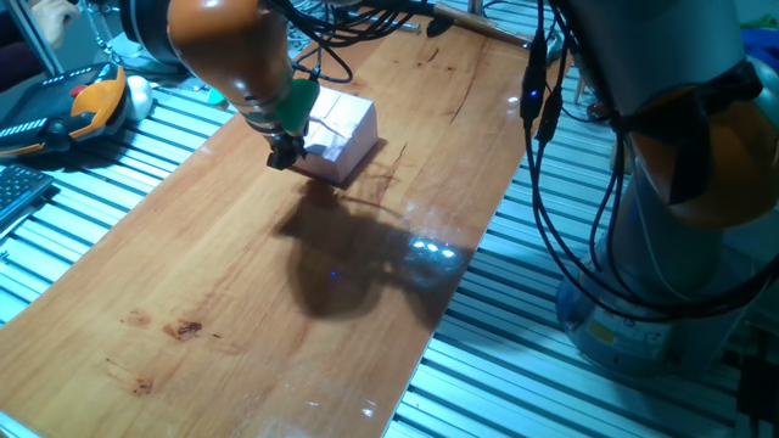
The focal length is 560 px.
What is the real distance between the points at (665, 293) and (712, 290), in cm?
5.6
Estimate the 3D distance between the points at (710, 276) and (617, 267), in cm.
10.0
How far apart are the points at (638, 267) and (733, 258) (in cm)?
11.2
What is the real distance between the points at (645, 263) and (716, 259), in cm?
7.8
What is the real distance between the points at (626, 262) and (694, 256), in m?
0.073
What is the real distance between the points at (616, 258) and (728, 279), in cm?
13.1
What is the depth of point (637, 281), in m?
0.671
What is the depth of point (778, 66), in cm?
55.1
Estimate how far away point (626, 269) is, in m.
0.677
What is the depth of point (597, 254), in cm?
71.9
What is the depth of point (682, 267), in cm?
64.9
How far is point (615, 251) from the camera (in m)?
0.687
